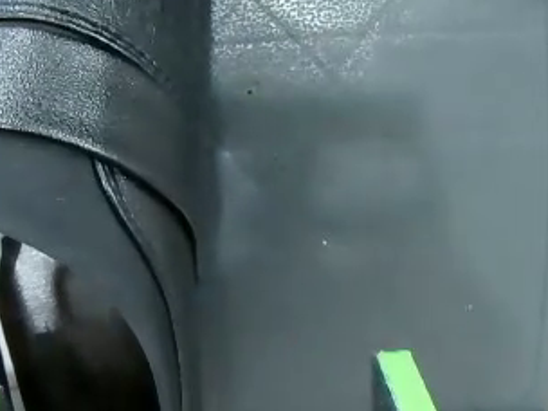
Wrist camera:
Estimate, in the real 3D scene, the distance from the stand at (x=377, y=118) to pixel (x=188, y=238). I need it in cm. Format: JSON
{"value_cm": 8.8}
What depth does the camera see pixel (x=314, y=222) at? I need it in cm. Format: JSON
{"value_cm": 20.7}
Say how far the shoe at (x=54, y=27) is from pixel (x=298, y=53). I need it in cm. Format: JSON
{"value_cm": 9.4}
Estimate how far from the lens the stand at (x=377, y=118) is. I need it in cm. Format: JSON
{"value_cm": 20.0}
